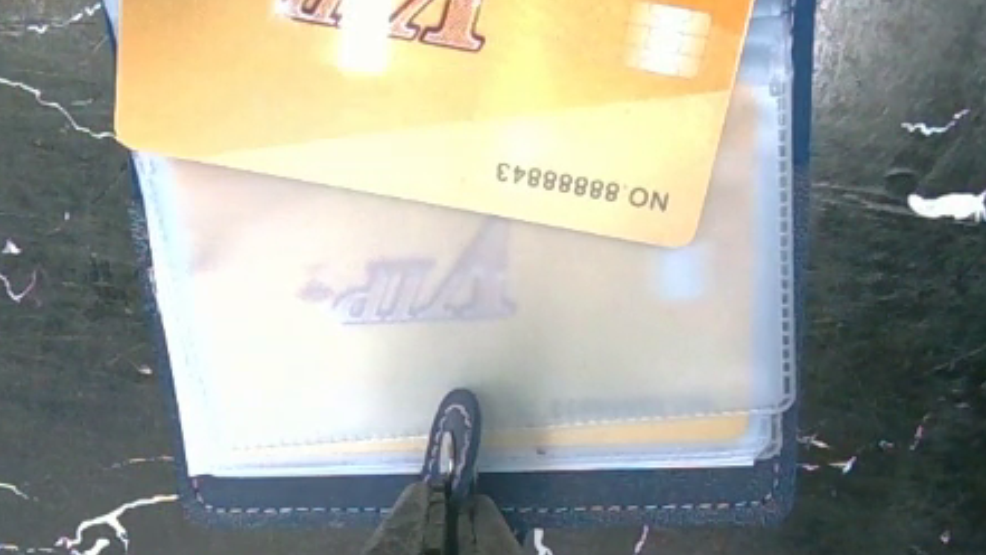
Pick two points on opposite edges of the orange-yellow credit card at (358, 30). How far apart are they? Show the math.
True size ~ 8.5 cm
Opposite edges: (123, 18), (739, 50)
Size in pixels = sqrt((739 - 123)**2 + (50 - 18)**2) = 617 px
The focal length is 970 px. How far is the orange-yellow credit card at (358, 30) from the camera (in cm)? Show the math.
Depth = focal length * true size / size in pixels = 970 * 8.5 / 617 = 13.4 cm
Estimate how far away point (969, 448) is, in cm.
16.1
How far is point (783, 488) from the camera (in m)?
0.159
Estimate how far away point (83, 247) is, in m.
0.160
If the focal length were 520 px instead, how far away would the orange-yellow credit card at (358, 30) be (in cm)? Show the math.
Depth = focal length * true size / size in pixels = 520 * 8.5 / 617 = 7.2 cm
